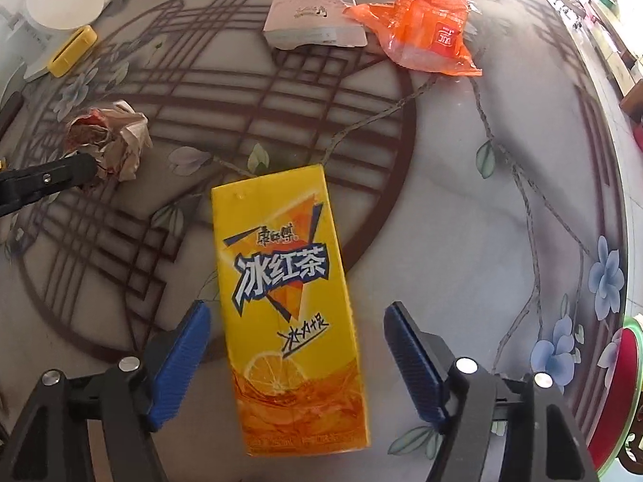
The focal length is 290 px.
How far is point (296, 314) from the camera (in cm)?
11.8
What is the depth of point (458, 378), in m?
0.067
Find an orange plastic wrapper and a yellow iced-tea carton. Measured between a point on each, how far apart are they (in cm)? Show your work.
Orange plastic wrapper: at (419, 30), depth ≈ 17.2 cm
Yellow iced-tea carton: at (286, 312), depth ≈ 11.8 cm
Offset in the image plane ≈ 21.3 cm
Depth offset = 17.2 - 11.8 = 5.4 cm
Straight-line distance = √(offset in the image plane² + depth offset²) = √(21.3² + 5.4²) = 22.0 cm
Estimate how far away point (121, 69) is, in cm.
24.4
